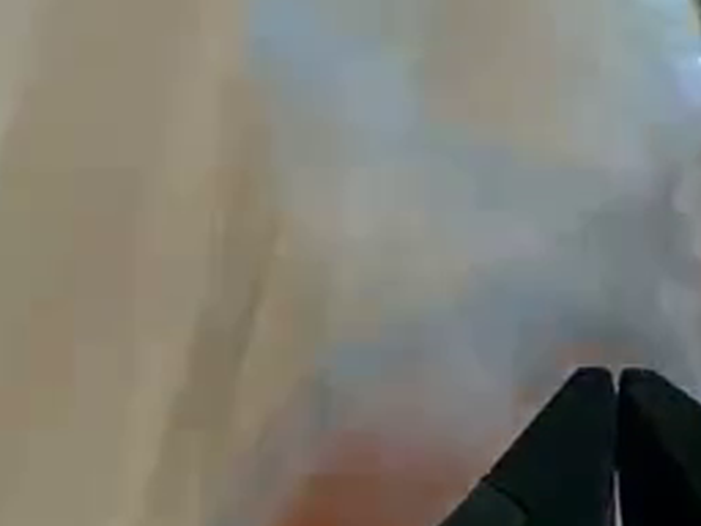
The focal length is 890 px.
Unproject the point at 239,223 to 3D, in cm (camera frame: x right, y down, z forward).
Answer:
(-2.3, -0.9, 21.0)

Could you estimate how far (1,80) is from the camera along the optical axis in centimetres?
22.3

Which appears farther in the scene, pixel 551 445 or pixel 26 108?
pixel 26 108

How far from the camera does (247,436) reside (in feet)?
0.674

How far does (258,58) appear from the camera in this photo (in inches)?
8.38

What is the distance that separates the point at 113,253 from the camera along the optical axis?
215mm

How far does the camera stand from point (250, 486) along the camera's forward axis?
0.205m

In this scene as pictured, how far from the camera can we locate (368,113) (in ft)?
0.682

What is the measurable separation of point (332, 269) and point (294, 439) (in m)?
0.038

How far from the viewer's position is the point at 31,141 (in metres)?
0.220

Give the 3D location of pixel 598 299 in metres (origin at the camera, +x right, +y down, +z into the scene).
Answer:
(0.055, 0.008, 0.190)

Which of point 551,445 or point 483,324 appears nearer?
point 551,445

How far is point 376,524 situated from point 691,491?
0.141 metres

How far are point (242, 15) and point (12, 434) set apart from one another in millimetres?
106

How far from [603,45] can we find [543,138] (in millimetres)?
27

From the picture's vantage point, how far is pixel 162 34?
0.217 meters

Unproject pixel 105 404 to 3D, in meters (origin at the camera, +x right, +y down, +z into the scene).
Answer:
(-0.052, 0.031, 0.212)

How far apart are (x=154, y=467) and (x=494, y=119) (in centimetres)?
10.8

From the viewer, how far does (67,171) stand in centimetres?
21.8

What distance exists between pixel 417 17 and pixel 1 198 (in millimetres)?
101
